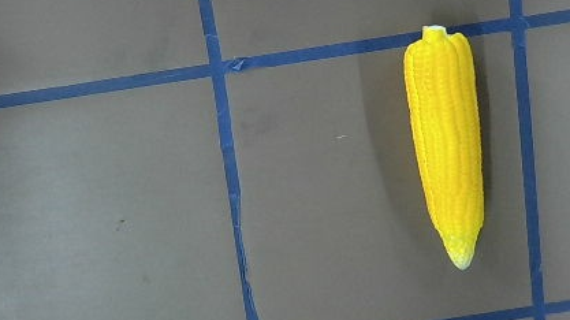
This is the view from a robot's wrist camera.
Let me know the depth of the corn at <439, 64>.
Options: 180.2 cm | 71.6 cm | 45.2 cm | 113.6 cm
45.2 cm
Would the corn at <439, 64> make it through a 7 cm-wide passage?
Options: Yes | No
Yes
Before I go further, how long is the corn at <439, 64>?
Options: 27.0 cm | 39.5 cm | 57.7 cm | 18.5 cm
18.5 cm
